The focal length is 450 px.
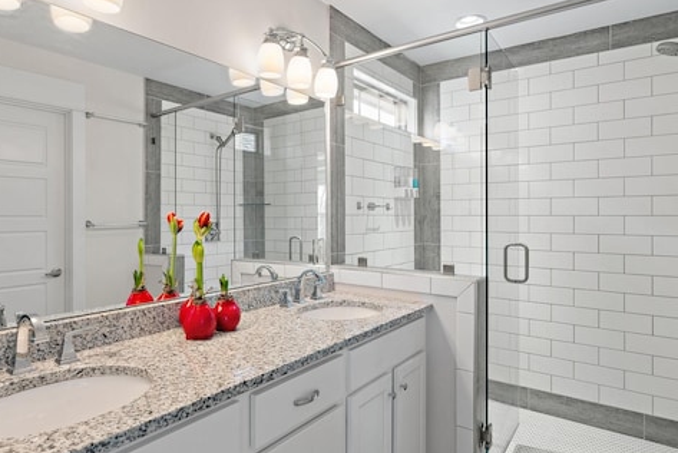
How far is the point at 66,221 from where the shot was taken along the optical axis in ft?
4.48

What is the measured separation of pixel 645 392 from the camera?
2811mm

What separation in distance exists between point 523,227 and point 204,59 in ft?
7.68

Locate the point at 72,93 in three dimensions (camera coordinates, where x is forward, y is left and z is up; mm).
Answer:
(1375, 848, 421)

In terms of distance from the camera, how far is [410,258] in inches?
109

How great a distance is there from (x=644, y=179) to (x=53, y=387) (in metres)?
3.14

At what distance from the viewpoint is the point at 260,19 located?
214 cm

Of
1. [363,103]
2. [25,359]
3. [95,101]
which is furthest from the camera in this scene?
[363,103]

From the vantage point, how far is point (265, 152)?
2167mm

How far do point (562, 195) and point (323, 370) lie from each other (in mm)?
2300

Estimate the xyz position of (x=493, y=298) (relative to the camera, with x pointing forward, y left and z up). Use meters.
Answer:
(2.19, -0.73, -0.34)

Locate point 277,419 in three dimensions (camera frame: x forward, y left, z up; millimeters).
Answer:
(1258, 176, -541)

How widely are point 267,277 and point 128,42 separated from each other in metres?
1.17

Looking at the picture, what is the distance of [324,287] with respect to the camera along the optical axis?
2421 millimetres

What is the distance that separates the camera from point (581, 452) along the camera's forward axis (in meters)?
2.64

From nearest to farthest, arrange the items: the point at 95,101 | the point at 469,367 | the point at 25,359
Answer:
the point at 25,359 → the point at 95,101 → the point at 469,367

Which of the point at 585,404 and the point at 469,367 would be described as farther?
the point at 585,404

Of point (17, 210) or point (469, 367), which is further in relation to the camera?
point (469, 367)

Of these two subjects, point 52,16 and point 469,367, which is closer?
point 52,16

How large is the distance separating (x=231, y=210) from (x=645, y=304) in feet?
8.22

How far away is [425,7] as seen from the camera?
2662 mm

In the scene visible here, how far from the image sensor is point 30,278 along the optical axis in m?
1.28

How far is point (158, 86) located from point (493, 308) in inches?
69.7
